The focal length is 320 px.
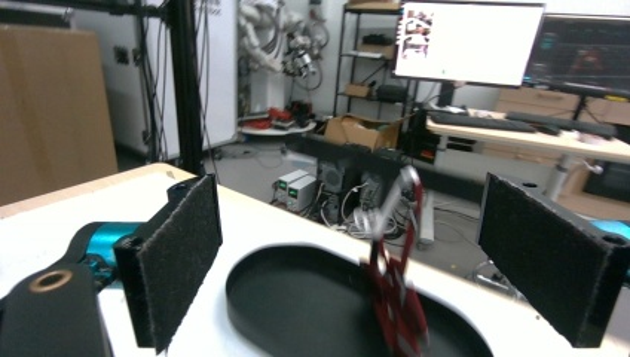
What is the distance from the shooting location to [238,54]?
269.6cm

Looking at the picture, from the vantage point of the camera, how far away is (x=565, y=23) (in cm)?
139.8

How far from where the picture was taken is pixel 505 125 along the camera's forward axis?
4.501 ft

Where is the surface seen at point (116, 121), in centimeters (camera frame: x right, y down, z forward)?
(-138.9, -39.9, 225.3)

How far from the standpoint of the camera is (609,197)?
80.99 inches

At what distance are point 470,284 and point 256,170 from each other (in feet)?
6.79

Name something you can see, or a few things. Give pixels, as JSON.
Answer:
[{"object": "cloth", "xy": [394, 296]}, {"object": "pale hanger-like stem", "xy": [394, 201]}]

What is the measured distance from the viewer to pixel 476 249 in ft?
5.66

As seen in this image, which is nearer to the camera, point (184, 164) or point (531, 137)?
point (531, 137)

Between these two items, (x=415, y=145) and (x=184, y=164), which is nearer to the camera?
(x=184, y=164)

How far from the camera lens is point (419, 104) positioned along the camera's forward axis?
8.925 feet

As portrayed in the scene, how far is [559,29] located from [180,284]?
187.1 cm

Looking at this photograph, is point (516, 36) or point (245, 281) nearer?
point (245, 281)

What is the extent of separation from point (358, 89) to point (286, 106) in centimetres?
80.3

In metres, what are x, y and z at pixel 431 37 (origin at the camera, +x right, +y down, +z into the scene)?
(0.557, -0.667, 1.531)

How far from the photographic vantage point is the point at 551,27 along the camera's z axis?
142.9 centimetres

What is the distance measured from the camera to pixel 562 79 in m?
1.46

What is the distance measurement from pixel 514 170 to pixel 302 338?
1.74 m
